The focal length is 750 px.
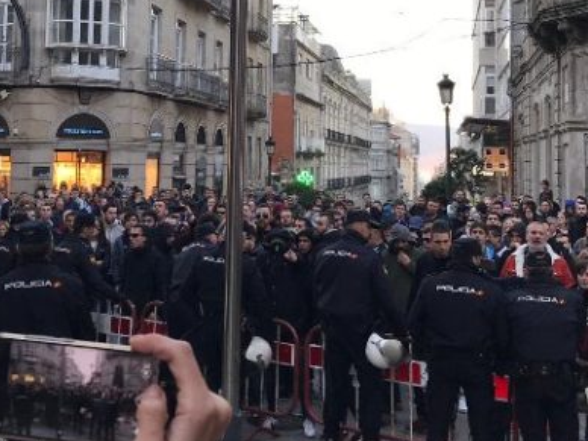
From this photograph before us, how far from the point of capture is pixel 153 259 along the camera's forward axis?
891 cm

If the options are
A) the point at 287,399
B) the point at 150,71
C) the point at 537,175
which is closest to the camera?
the point at 287,399

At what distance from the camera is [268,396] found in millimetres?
8093

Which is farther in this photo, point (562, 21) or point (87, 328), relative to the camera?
point (562, 21)

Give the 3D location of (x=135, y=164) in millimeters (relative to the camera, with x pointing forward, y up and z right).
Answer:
(26974, 2041, -5776)

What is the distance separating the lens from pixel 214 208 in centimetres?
1462

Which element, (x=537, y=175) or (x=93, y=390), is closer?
(x=93, y=390)

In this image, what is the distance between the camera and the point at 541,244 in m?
7.84

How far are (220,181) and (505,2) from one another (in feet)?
54.9

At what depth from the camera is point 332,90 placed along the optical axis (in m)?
74.0

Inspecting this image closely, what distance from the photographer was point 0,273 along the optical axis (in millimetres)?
7539

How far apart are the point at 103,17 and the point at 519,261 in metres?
21.2

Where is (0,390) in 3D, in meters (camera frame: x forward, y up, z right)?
(2.39, -0.56, -0.96)

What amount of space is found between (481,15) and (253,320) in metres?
50.1

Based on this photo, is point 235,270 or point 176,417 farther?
point 235,270

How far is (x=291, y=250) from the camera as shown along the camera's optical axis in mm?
7980

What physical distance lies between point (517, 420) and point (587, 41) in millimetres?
14050

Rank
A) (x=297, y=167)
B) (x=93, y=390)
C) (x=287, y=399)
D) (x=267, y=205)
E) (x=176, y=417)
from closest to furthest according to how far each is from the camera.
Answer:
(x=176, y=417)
(x=93, y=390)
(x=287, y=399)
(x=267, y=205)
(x=297, y=167)

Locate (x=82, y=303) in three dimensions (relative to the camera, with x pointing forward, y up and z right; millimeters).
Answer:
(5038, -570, -1446)

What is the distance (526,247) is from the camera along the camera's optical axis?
7.79 meters

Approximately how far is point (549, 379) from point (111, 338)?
4977mm

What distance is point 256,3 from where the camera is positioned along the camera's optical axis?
45020mm

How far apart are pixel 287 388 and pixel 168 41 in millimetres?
23727
